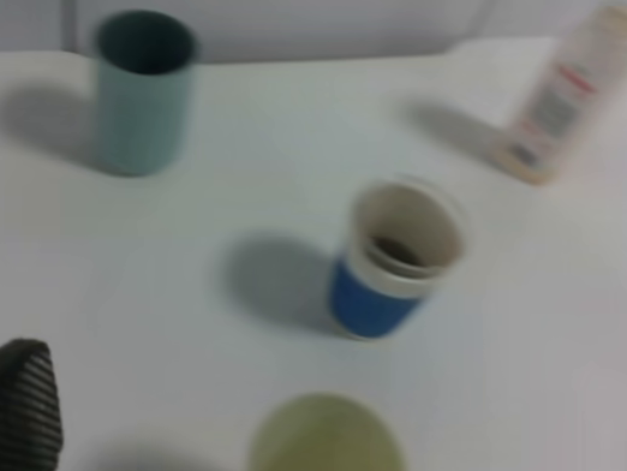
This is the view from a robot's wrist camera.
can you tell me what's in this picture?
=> a blurry view of a white surface with a teal cup, a blue and white cup, a pale bottle with a label, and a yellowish-green round thing at the bottom, plus a dark ridged gripper finger at the left edge.
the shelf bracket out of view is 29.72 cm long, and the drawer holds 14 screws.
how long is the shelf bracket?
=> 29.72 cm
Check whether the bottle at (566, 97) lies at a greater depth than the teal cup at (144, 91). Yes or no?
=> Yes.
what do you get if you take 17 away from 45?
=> 28
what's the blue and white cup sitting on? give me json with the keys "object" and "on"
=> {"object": "blue and white cup", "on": "white surface"}
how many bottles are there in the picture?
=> just one
